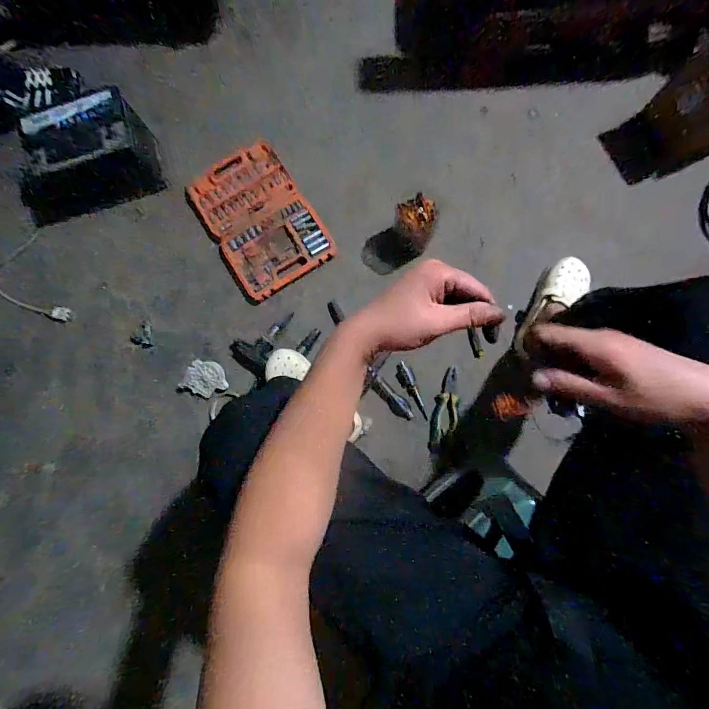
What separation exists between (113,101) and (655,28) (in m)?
1.210

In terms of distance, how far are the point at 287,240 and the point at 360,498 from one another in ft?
2.363

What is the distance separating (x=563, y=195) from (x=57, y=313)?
4.327 ft

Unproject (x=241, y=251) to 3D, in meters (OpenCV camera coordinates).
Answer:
(-0.284, -0.259, 0.958)

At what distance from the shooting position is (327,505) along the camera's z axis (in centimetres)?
33.1

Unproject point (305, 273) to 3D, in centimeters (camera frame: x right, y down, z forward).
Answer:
(-12.2, -20.1, 95.1)

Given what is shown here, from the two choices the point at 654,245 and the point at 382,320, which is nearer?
the point at 382,320

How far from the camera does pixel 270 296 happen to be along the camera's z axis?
0.940 m

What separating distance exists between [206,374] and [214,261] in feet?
0.965

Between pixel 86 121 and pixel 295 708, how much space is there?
1103 millimetres

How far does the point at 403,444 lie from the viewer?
89.3 centimetres

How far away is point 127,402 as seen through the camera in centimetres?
100.9

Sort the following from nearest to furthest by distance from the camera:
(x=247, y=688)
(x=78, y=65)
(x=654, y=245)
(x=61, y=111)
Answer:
(x=247, y=688) < (x=61, y=111) < (x=654, y=245) < (x=78, y=65)

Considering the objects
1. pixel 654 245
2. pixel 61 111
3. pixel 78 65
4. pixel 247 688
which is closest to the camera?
pixel 247 688

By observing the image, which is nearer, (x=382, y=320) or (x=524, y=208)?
(x=382, y=320)

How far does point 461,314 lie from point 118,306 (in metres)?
0.986

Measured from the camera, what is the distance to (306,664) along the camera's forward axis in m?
0.266

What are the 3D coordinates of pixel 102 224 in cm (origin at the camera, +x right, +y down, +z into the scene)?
(-64.5, -33.4, 97.5)

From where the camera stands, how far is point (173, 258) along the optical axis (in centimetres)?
99.0

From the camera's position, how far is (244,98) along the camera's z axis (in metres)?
1.003

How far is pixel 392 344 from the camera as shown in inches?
12.29

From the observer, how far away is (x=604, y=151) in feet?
3.079
